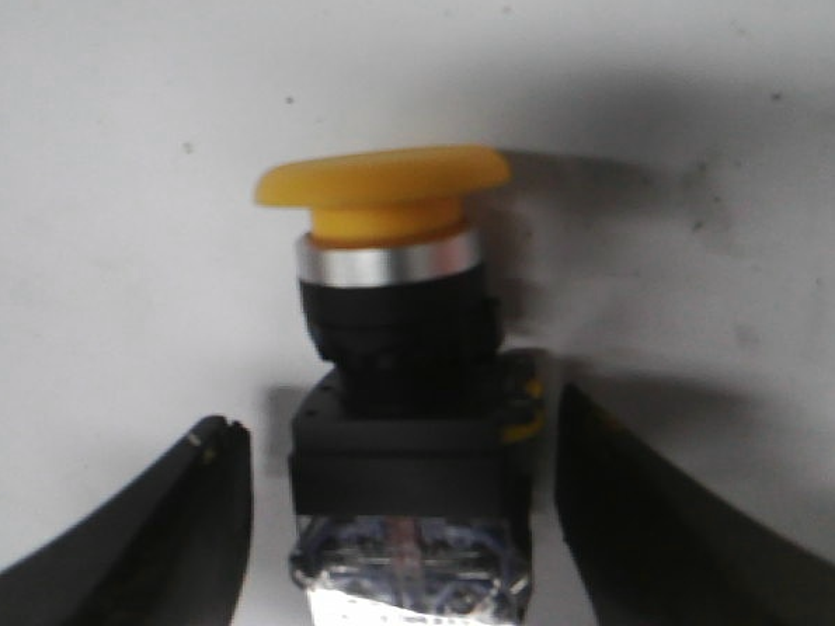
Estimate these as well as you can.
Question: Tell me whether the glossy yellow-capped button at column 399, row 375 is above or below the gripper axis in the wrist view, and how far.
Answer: Up by 2.3 cm

